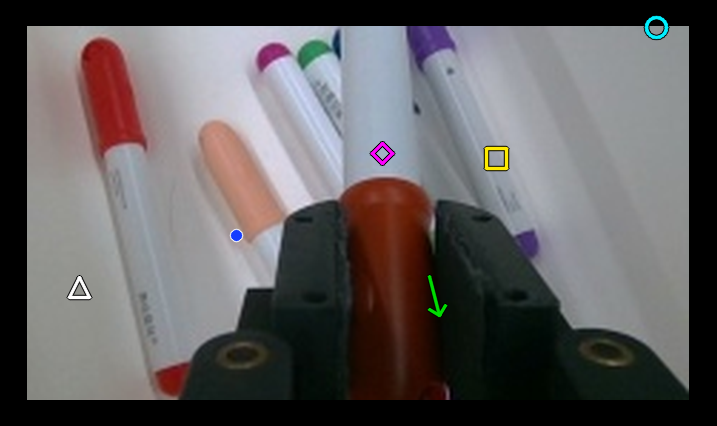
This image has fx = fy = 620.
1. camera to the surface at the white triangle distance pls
About 18.8 centimeters.
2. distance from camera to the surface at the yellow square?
About 24.6 centimeters.
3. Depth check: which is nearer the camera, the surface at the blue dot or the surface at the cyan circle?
The surface at the cyan circle.
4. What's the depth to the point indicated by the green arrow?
About 9.8 centimeters.
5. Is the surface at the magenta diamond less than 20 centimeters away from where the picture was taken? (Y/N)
Y.
